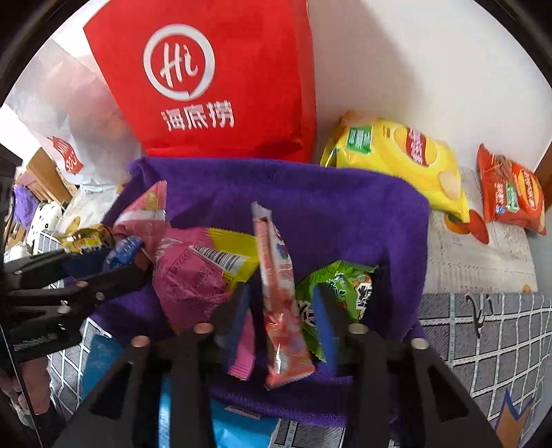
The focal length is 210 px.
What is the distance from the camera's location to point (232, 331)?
0.249 feet

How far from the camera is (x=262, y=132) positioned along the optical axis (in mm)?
184

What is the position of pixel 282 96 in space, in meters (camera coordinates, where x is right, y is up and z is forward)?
(0.001, 0.113, 0.147)

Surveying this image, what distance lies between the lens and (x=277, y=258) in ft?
0.382

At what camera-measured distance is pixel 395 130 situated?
0.205m

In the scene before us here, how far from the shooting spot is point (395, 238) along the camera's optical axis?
0.156 metres

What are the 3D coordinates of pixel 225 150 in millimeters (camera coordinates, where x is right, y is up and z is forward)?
(-61, 92, 213)

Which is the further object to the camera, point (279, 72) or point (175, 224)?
point (175, 224)

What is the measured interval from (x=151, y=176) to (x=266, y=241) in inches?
8.81

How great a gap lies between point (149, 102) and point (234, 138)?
0.377 ft

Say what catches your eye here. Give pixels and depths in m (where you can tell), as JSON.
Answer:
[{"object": "long red-pink stick packet", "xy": [279, 276], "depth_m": 0.114}, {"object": "towel", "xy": [345, 214], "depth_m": 0.196}, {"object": "orange packet", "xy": [511, 196]}, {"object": "green packet", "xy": [345, 286], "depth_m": 0.116}]

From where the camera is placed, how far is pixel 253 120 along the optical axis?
0.572 ft

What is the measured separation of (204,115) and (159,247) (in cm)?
13.6

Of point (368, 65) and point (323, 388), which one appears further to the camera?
point (368, 65)

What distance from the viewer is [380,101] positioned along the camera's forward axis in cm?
21.4

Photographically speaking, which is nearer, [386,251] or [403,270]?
[403,270]

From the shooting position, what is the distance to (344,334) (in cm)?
7.6

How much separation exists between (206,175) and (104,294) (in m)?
0.177
